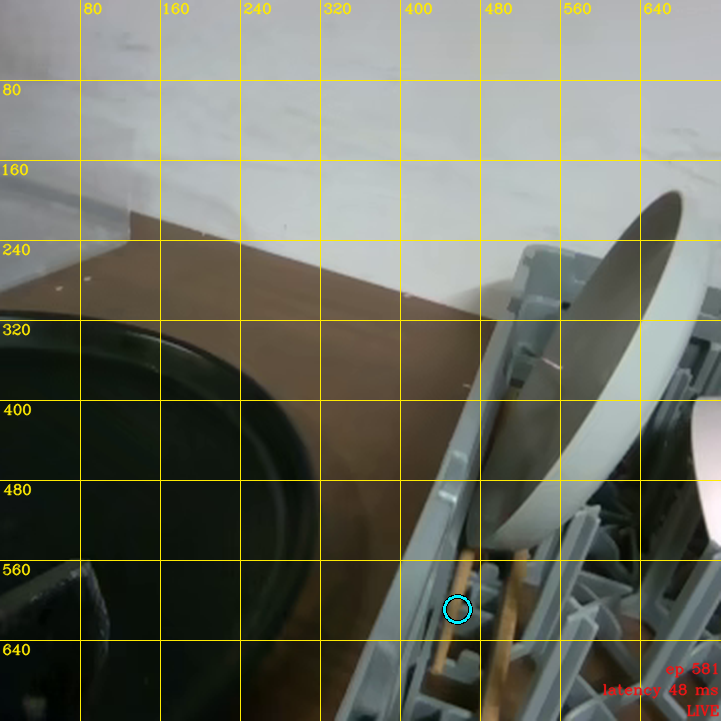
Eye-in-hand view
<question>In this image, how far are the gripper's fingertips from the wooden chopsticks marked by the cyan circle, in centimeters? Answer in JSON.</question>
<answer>{"answer_cm": 21.8}</answer>
